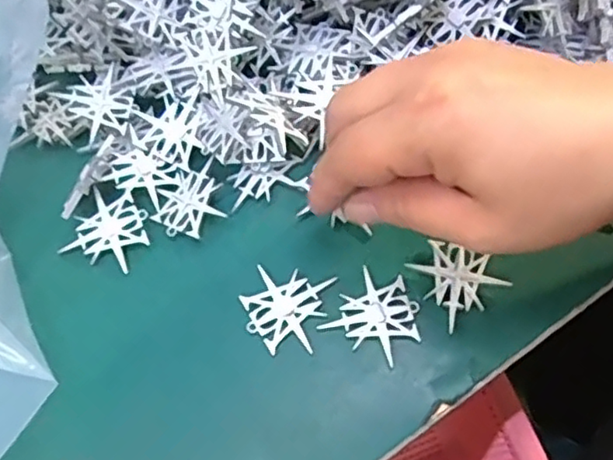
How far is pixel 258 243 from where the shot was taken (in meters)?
0.274

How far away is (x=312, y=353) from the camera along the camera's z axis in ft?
0.830

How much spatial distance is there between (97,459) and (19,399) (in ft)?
0.131

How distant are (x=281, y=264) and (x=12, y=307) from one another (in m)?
0.117

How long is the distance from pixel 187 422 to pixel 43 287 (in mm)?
89

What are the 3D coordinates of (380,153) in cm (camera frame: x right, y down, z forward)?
(2.4, -2.5, 20.0)

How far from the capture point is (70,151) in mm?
300

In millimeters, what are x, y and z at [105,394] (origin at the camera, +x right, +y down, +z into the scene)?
(-81, 66, 248)

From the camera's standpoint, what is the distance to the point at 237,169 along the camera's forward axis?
0.943 feet

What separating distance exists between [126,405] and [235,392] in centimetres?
4.3

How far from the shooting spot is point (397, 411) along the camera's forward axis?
244 mm

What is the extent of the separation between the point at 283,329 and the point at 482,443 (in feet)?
0.658

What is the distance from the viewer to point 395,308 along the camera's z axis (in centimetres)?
25.7

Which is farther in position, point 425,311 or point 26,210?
point 26,210

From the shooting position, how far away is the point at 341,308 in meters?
0.259

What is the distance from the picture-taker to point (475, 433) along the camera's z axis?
0.389 m

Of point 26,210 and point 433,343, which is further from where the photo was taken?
point 26,210

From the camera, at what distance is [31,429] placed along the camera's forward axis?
0.241 meters

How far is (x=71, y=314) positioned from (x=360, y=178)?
14.1cm

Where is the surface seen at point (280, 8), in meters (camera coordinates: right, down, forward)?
(-0.012, -0.107, 0.300)
